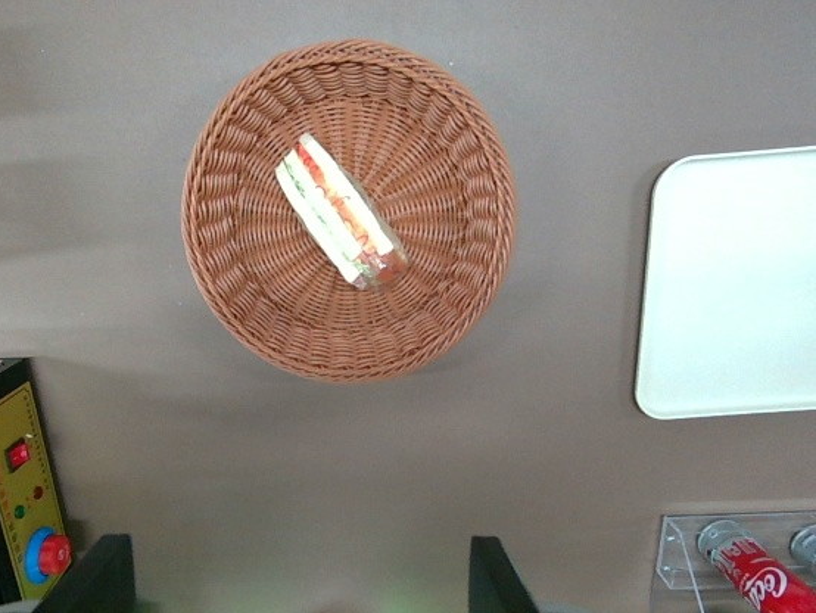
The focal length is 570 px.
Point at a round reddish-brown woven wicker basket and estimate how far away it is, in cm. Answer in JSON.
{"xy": [243, 260], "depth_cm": 55.8}
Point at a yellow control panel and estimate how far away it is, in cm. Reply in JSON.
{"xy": [22, 472], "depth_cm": 58.2}
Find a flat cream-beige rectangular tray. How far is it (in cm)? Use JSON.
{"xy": [735, 282], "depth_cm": 56.6}
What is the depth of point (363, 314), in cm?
57.2
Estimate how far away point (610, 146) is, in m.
0.529
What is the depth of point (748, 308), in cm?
57.4
